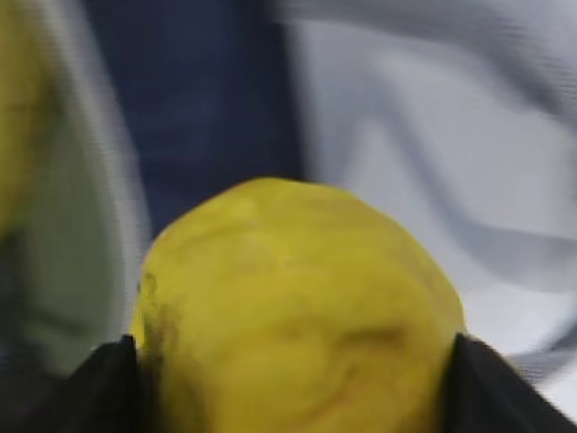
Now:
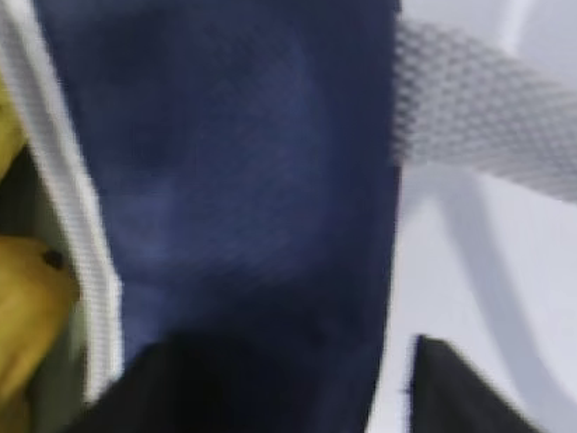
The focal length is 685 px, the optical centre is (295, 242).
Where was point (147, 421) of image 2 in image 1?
on the gripper
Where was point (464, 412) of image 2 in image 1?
on the gripper
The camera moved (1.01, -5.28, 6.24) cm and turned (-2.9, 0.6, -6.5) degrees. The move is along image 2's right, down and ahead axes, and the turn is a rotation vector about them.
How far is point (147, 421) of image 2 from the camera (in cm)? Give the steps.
Same point in image 1: it moves with the camera, so can't triangulate
Depth by eye ≈ 10.5 cm
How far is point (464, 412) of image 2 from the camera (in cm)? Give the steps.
Same point in image 1: it moves with the camera, so can't triangulate
Depth by eye ≈ 10.1 cm
